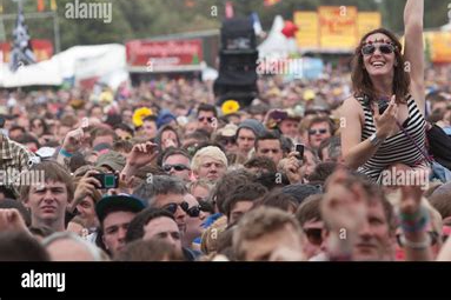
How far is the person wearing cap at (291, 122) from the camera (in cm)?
1367.2
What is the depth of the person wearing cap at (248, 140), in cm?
1157.0
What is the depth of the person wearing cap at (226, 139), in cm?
1233.6
